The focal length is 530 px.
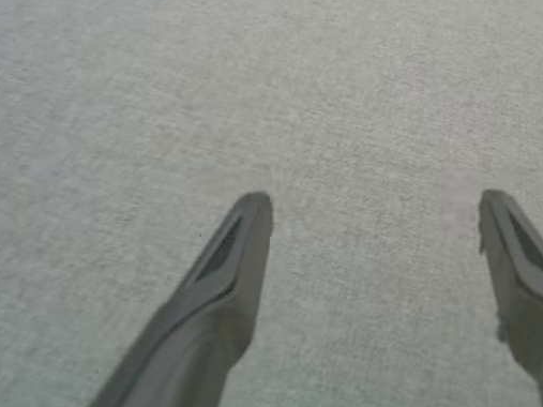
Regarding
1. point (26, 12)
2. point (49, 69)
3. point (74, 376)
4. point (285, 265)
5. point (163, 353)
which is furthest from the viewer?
point (26, 12)

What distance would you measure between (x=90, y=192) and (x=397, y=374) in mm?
119

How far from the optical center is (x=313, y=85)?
9.23 inches

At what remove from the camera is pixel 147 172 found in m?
0.20

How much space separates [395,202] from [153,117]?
100 mm

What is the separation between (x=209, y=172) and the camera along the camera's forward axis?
0.659 ft

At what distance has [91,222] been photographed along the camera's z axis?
0.612ft

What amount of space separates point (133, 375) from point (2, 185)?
0.14m

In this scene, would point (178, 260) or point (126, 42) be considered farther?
point (126, 42)

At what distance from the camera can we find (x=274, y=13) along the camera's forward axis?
0.27 meters

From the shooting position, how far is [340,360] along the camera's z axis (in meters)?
0.16

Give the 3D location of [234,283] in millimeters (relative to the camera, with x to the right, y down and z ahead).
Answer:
(-5, 12, 86)

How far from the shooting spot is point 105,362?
0.529ft

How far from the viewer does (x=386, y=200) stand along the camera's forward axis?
0.20 meters

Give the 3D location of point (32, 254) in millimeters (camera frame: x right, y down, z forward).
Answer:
(-73, 15, 180)

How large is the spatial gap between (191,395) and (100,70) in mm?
188

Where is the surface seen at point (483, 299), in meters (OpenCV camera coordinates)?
(0.072, 0.033, 0.173)

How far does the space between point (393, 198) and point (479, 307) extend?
5.1cm

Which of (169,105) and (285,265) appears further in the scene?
(169,105)

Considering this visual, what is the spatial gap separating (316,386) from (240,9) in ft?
0.64

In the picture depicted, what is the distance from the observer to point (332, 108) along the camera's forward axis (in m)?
0.23

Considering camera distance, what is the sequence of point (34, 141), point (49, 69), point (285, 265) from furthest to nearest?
point (49, 69) → point (34, 141) → point (285, 265)

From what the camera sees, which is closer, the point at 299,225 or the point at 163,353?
the point at 163,353
